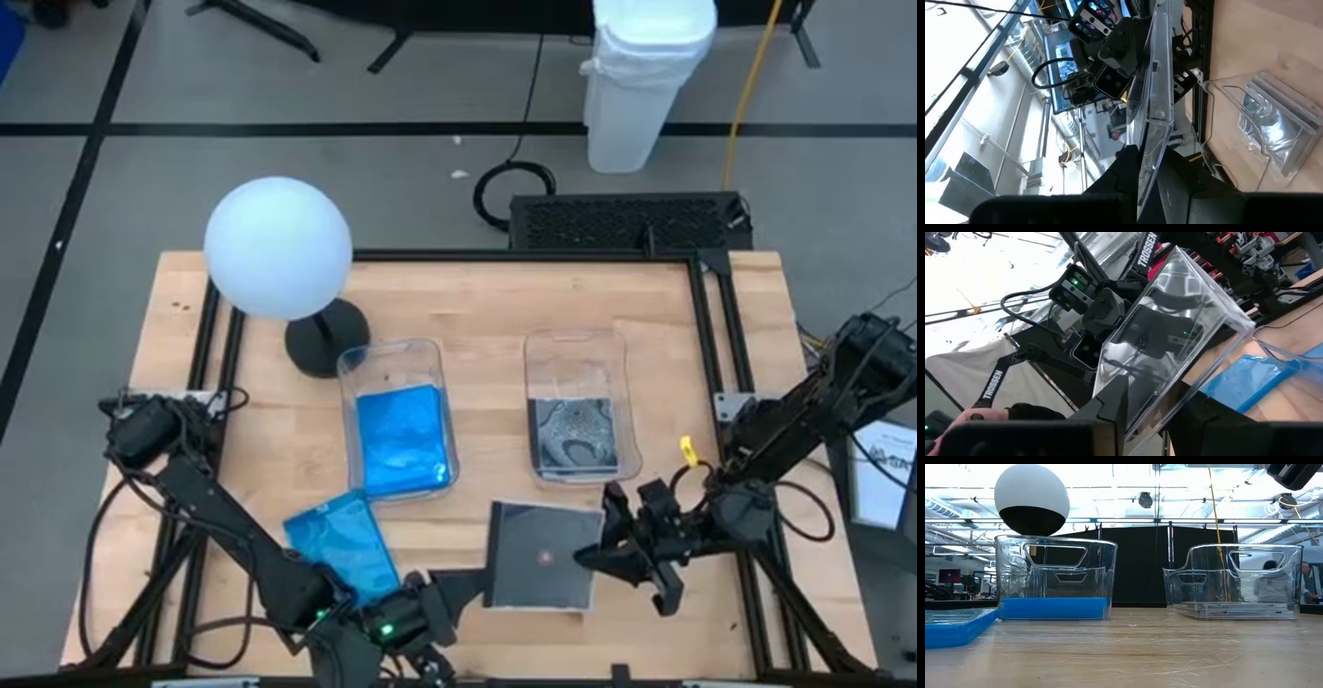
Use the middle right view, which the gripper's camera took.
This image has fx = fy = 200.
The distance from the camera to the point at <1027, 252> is 336.4 cm.
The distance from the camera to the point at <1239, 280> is 55.2 cm.
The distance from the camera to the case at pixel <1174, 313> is 11.7 cm.
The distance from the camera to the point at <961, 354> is 185.6 cm.
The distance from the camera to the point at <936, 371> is 166.3 cm.
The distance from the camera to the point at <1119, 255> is 448.9 cm.
